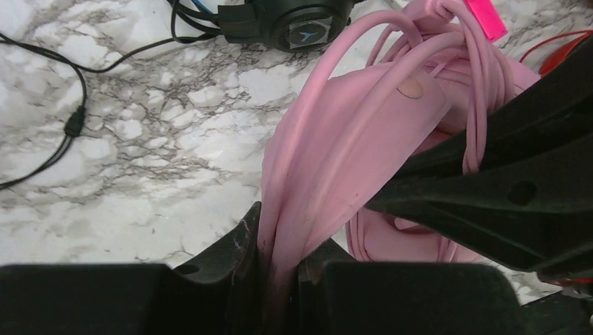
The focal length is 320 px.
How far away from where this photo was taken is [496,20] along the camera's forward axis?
1.213 feet

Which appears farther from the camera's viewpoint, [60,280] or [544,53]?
[544,53]

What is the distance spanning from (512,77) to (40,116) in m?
0.430

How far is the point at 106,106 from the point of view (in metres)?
0.351

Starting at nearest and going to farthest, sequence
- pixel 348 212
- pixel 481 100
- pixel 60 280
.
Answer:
pixel 60 280 → pixel 348 212 → pixel 481 100

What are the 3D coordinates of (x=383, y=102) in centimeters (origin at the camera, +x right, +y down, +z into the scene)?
(2.8, -2.1, 10.1)

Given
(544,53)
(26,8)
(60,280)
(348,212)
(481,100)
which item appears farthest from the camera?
(544,53)

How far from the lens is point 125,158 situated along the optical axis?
35.4 centimetres

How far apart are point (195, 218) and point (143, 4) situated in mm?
246

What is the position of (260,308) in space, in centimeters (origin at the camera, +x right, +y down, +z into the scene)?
(-1.1, 4.4, 9.8)

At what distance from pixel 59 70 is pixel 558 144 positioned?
1.425 feet

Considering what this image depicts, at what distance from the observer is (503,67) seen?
13.0 cm

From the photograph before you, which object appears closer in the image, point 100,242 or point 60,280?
point 60,280

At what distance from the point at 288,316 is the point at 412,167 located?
0.091 meters

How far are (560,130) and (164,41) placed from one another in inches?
14.30

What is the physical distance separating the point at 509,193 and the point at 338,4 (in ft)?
0.785

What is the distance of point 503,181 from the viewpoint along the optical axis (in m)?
0.107

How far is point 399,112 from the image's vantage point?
107 millimetres

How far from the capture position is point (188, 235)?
0.362 metres

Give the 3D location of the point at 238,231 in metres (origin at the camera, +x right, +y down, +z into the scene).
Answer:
(-0.019, 0.021, 0.105)

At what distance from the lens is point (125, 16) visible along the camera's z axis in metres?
0.348

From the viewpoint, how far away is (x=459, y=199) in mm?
121

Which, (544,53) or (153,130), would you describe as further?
(544,53)
